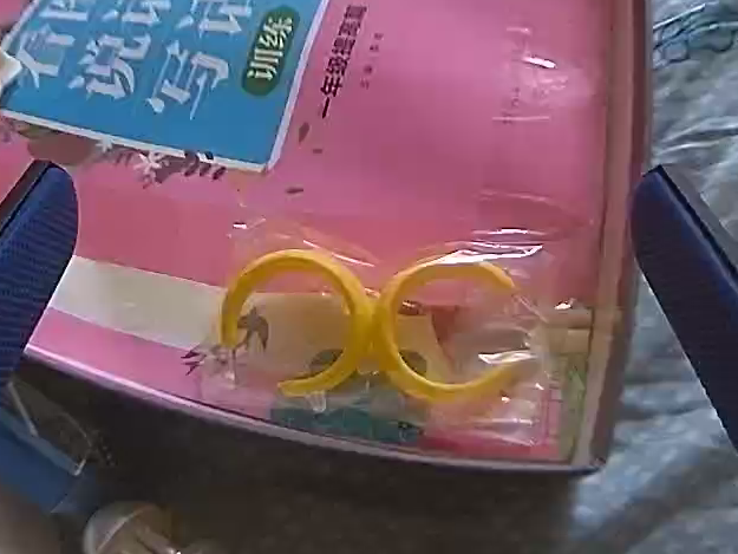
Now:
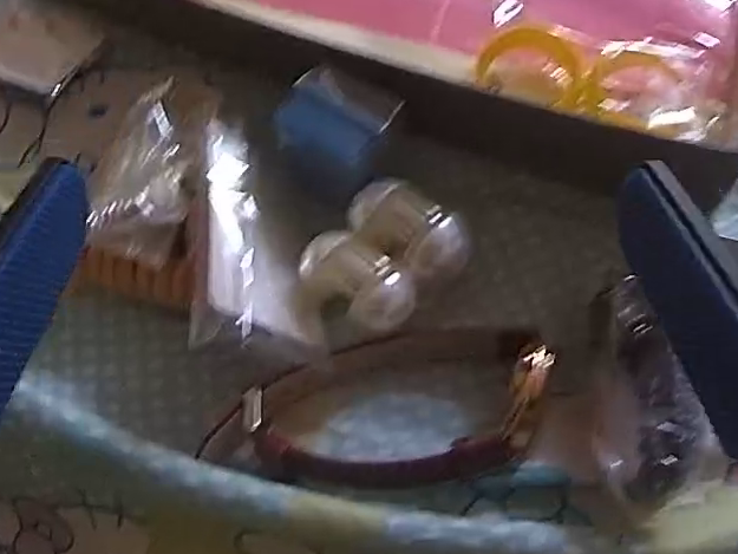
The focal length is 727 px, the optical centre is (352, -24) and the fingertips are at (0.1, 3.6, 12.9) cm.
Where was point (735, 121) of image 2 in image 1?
[599, 335]
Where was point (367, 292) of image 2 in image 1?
out of view
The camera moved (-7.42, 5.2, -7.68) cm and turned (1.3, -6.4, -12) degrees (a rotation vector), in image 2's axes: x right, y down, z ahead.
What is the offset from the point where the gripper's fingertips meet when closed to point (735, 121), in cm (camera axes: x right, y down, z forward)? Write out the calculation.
Same point in image 1: (599, 335)
Lens distortion: too large to triangulate
Estimated depth ≈ 20.6 cm
Right of the camera ≈ 12.2 cm
Down from the camera ≈ 4.6 cm
From the fingertips = (right, down, depth) - fingertips = (12.2, 4.6, 20.6) - (0.1, 3.6, 12.9) = (12.1, 1.0, 7.7) cm
Would closing now pinch that exact spot? no
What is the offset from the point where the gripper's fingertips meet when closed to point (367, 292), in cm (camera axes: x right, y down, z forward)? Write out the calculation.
Same point in image 1: out of view, so can't triangulate
Estimated depth ≈ 17.9 cm
Right of the camera ≈ 0.4 cm
Down from the camera ≈ 8.3 cm
From the fingertips = (right, down, depth) - fingertips = (0.4, 8.3, 17.9) - (0.1, 3.6, 12.9) = (0.3, 4.7, 5.0) cm
Would closing now pinch that exact spot? no
